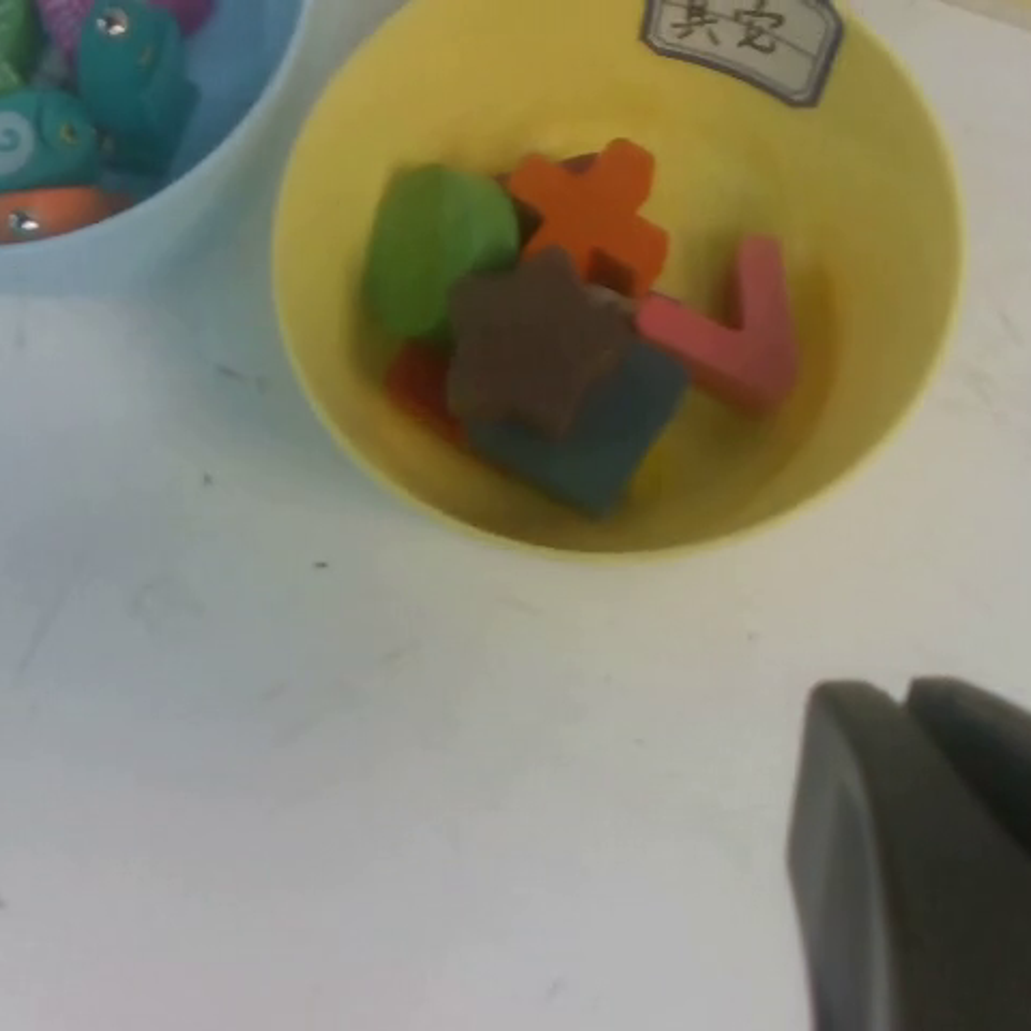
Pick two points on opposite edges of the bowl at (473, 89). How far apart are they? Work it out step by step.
Actual span ≈ 11.7 cm
Edge pixels: (273, 279), (959, 279)
Span in the image = 959 − 273 = 686 px
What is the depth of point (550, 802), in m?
0.249
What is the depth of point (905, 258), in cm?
23.1
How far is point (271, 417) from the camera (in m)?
0.277
